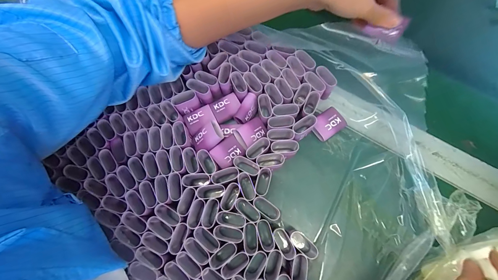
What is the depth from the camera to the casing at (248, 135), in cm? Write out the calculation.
Opposite edges: (238, 141), (263, 123)
Physical size across the view ≈ 4.3 cm
Size in the image = sqrt((263 - 238)^2 + (141 - 123)^2) = 31 px
Focal length ≈ 240 px
Depth = focal length * physical size / size in the image = 240 * 4.3 / 31 = 33.3 cm
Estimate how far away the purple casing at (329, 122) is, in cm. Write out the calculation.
Opposite edges: (314, 133), (340, 114)
Physical size across the view ≈ 4.6 cm
Size in the image = sqrt((340 - 314)^2 + (133 - 114)^2) = 32 px
Depth = focal length * physical size / size in the image = 240 * 4.6 / 32 = 34.5 cm
